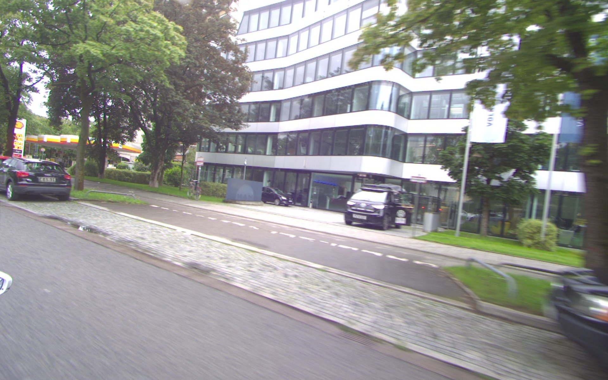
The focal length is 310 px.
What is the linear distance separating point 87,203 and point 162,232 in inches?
249

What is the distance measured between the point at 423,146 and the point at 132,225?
77.2 ft

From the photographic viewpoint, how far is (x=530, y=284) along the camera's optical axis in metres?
5.87

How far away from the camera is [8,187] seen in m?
11.4

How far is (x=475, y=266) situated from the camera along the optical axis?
6.92m

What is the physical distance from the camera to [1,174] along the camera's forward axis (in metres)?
10.6

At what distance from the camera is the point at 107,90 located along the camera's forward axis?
15.8 m

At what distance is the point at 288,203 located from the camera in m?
26.8

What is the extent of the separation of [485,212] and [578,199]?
9.59 m

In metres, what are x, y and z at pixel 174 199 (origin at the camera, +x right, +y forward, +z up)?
(-7.18, 17.18, -0.07)

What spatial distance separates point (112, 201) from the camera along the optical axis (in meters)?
13.3

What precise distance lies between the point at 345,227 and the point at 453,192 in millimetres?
13394

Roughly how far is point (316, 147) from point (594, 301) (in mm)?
26275

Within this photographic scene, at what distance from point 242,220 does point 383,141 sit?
746 inches

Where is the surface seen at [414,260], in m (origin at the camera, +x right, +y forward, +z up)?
(2.78, 7.95, -1.51)

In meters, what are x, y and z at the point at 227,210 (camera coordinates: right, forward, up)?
(-3.69, 14.78, -0.53)

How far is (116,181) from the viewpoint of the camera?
87.6 feet

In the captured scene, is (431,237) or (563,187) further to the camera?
(563,187)

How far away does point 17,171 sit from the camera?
11021 mm

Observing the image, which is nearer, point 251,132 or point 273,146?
point 251,132

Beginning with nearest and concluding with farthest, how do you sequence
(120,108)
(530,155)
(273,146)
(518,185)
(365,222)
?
(365,222)
(530,155)
(518,185)
(120,108)
(273,146)

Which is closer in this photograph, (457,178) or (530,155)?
(530,155)

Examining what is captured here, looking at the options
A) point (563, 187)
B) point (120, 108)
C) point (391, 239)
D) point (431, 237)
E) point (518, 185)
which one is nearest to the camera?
point (391, 239)
